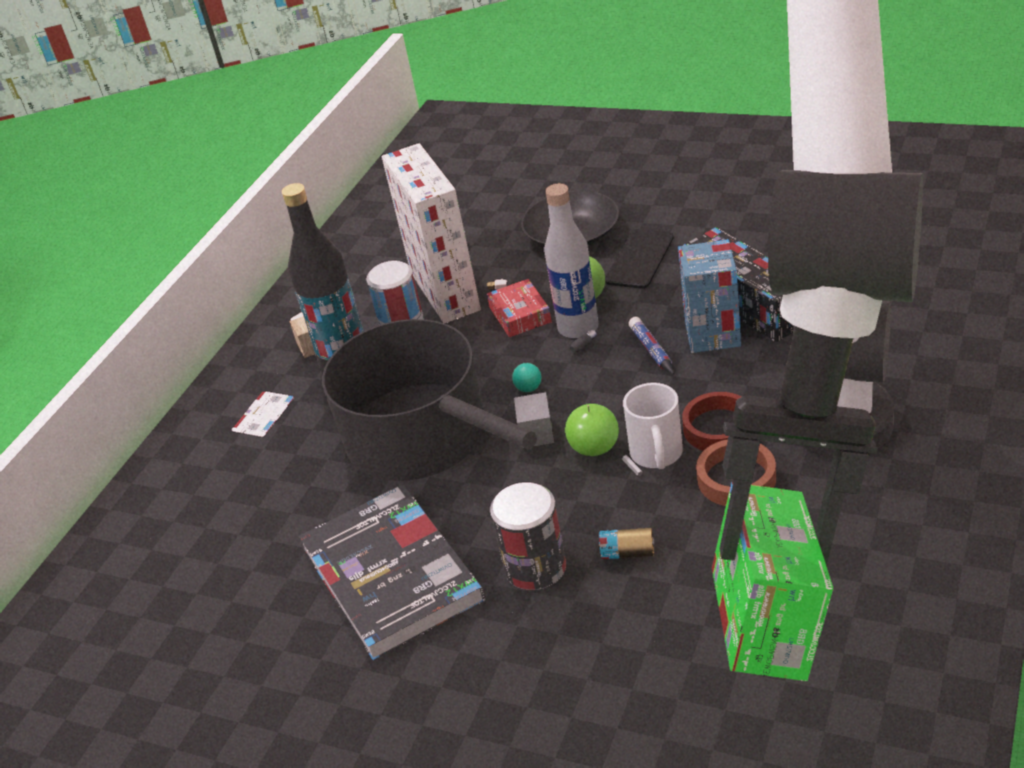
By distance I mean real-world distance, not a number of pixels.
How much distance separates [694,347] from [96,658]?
0.874 meters

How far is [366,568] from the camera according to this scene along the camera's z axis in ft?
5.176

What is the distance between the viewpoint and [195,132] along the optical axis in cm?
411.8

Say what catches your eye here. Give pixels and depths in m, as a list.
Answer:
- mug (656, 432): 1.608 m

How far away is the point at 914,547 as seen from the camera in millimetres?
1502

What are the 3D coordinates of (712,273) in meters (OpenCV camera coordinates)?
(0.265, -0.146, 1.746)

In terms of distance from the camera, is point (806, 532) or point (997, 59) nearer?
point (806, 532)

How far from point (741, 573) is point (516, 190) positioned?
1252 millimetres

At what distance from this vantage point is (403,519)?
163.2cm

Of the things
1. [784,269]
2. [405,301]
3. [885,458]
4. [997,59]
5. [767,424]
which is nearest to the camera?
[784,269]

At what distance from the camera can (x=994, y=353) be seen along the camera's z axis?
5.684 ft

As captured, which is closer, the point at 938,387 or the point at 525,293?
the point at 938,387

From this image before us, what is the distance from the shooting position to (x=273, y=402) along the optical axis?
189.2cm

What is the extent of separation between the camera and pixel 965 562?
147.4 centimetres

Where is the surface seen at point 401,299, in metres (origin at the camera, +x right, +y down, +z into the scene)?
(-0.157, -0.120, 1.876)

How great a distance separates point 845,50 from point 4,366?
107.13 inches

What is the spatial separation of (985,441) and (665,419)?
0.391m

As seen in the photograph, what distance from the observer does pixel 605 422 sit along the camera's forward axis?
5.468 feet
